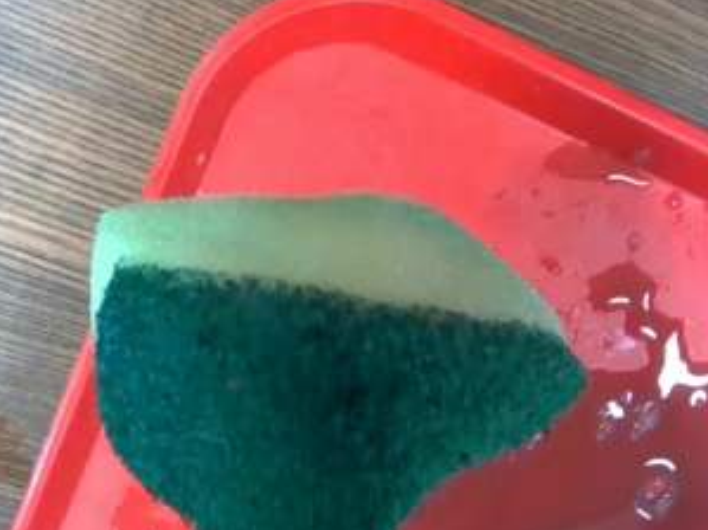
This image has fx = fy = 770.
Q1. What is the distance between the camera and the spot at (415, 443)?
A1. roughly 2.8 inches

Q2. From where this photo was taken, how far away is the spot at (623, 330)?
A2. roughly 9.6 inches

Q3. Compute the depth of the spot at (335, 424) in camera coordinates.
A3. roughly 2.7 inches

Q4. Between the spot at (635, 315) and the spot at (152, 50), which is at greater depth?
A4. the spot at (635, 315)

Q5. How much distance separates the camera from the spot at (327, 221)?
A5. roughly 3.2 inches

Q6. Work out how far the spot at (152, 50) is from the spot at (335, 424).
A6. roughly 6.1 inches

